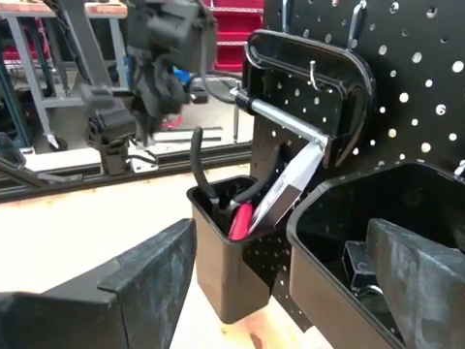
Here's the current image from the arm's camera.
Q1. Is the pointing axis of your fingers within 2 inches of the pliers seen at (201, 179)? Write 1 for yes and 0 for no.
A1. 0

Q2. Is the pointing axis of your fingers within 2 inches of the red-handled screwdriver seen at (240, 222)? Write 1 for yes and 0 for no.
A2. 0

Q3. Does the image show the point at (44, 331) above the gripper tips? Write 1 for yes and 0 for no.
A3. 0.

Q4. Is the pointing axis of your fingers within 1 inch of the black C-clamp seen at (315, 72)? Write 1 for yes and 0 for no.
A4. 0

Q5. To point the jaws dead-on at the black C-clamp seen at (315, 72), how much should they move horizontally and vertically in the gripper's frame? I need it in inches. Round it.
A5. The gripper should go 1 inch right and 2 inches up.

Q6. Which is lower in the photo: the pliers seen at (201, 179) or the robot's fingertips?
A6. The robot's fingertips are lower in the photo.

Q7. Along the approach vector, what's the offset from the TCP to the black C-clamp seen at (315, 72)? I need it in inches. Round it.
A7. 6 inches.

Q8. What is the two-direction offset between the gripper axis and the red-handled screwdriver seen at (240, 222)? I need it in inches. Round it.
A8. 1 inch left, 4 inches down.

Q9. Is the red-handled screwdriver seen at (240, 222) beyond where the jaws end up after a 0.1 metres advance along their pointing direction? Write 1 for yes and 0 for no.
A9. 1

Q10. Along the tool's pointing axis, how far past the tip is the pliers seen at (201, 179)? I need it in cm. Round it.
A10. 21 centimetres.

